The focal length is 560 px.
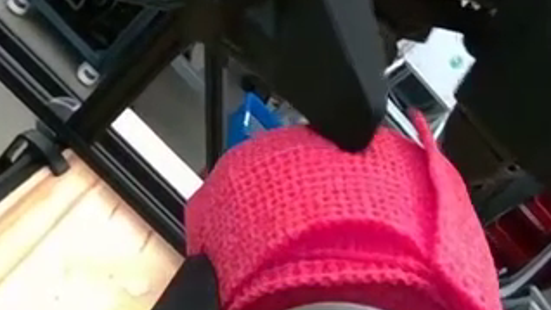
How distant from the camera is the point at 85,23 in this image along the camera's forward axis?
8.226ft

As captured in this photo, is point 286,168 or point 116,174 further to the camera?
point 116,174

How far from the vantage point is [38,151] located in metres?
0.563

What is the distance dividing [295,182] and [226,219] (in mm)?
13

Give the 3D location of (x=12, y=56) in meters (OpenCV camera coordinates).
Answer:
(-0.315, -0.120, 0.639)

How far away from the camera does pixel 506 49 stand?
0.504 feet

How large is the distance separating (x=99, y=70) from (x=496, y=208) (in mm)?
2951

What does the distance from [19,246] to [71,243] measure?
62 mm

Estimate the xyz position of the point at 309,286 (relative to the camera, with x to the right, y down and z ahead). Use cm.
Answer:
(0.4, 1.8, 7.5)

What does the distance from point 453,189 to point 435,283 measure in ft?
0.084

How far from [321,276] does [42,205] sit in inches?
19.85

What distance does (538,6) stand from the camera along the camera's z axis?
146mm

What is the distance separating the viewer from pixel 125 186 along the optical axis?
0.633 meters

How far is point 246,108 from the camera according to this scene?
2.239m

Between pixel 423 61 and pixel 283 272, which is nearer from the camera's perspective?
pixel 283 272

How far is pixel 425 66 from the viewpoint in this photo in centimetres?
479.4

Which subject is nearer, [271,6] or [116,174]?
[271,6]

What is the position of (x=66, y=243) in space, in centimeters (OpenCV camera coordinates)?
(-20.1, 8.5, 51.2)

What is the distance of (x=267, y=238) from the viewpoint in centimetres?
8.2

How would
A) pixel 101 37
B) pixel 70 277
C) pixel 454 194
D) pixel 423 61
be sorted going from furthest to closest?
1. pixel 423 61
2. pixel 101 37
3. pixel 70 277
4. pixel 454 194

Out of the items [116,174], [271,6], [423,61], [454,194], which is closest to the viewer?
[454,194]

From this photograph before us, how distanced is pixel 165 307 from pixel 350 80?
0.173 ft

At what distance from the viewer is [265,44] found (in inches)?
5.41
